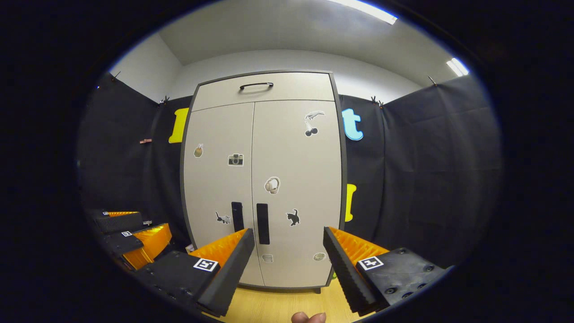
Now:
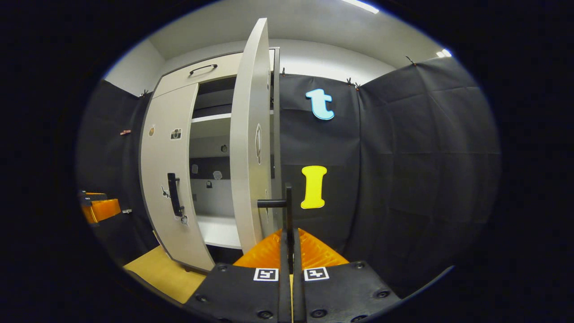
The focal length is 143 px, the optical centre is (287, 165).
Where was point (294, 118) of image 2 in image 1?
hidden
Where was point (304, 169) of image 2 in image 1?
hidden
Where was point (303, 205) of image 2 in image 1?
hidden
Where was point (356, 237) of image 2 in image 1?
hidden
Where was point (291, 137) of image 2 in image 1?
hidden
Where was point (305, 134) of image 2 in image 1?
hidden
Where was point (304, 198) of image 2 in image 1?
hidden
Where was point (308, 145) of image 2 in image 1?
hidden
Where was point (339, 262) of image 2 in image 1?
on the gripper
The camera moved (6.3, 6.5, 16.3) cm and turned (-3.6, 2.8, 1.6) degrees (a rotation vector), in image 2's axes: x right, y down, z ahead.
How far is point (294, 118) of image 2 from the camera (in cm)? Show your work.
Same point in image 1: hidden, so can't triangulate
Depth ≈ 74.2 cm
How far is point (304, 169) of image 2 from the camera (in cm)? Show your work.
Same point in image 1: hidden, so can't triangulate
Depth ≈ 77.1 cm
